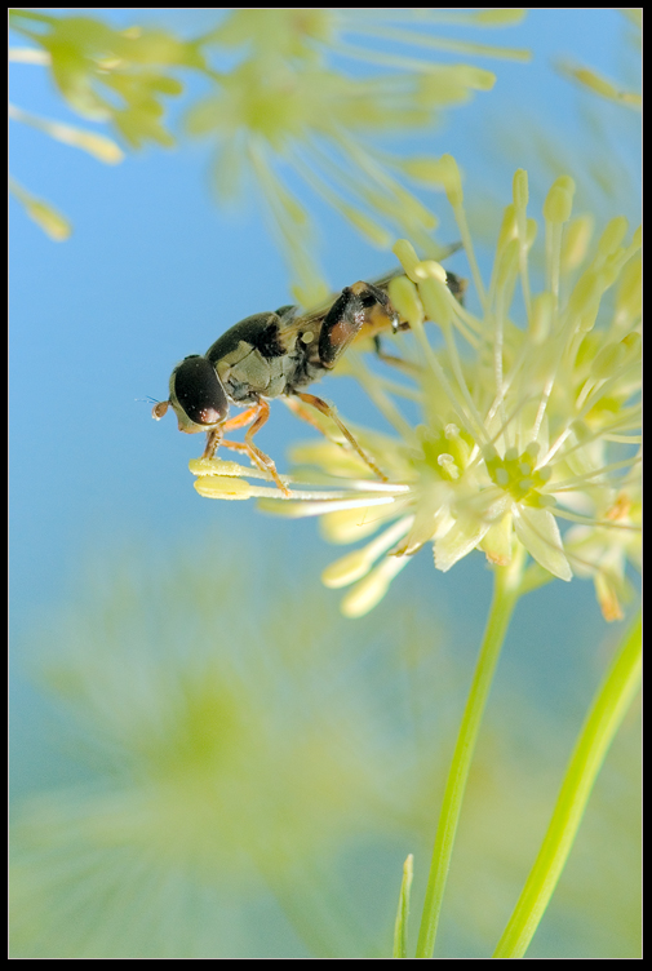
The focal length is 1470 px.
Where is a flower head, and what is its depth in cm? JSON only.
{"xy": [500, 413], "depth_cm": 3.6}
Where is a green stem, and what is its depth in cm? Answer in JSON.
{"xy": [466, 745], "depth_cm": 3.4}
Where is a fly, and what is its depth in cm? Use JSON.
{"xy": [279, 366], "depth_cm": 4.0}
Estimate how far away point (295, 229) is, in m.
0.046
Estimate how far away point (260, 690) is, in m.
0.059
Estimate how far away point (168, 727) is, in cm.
5.7
